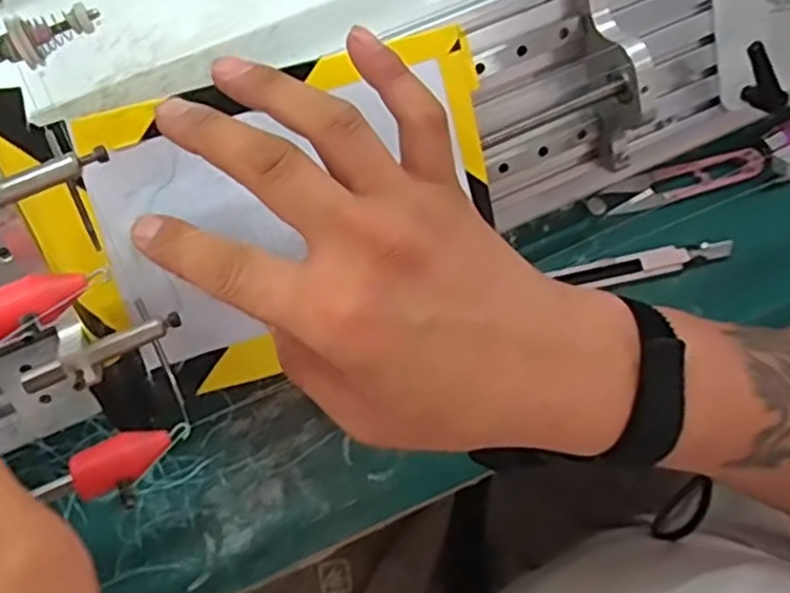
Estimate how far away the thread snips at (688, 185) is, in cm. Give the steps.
Edge pixels: (606, 211), (769, 163)
True span ≈ 10.8 cm
Span in pixels = √((769 - 606)² + (211 - 163)²) = 170 px
Focal length ≈ 740 px
Distance from the camera = focal length × true span / span in pixels = 740 × 10.8 / 170 = 47.0 cm
